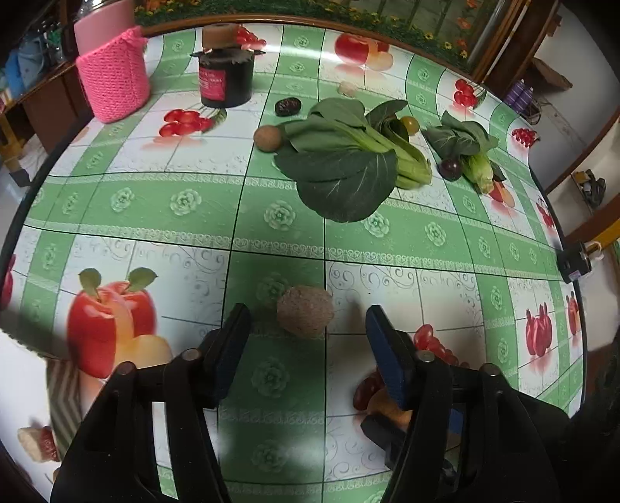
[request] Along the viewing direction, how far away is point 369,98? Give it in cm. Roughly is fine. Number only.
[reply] 27
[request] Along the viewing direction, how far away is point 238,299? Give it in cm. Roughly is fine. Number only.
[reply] 13
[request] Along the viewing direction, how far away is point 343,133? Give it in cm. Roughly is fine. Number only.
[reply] 17
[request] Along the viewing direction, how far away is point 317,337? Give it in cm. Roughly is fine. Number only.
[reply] 13
